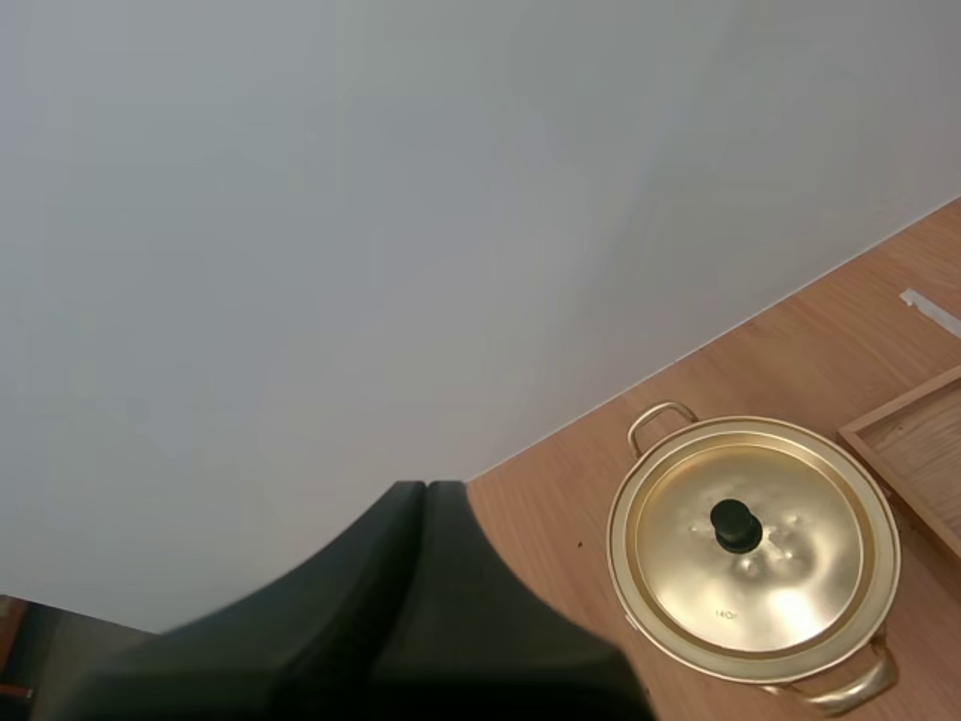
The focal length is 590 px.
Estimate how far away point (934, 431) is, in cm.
40.6
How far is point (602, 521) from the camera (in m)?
0.49
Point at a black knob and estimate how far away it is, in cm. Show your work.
Location: (739, 532)
Edges: (716, 504), (752, 548)
Size in pixels = sqrt((752 - 716)^2 + (548 - 504)^2) = 57 px
Physical size ≈ 3.4 cm
Distance from the camera = focal length * physical size / size in pixels = 590 * 3.4 / 57 = 35.2 cm
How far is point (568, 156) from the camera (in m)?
0.39
